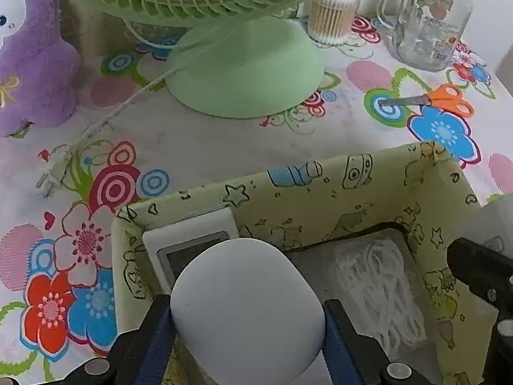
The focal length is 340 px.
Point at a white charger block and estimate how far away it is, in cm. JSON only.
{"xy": [252, 322], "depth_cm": 10.4}
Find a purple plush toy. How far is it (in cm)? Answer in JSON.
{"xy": [18, 59], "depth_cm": 24.2}
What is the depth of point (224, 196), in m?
0.163
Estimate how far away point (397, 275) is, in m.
0.210
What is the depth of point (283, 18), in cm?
39.7
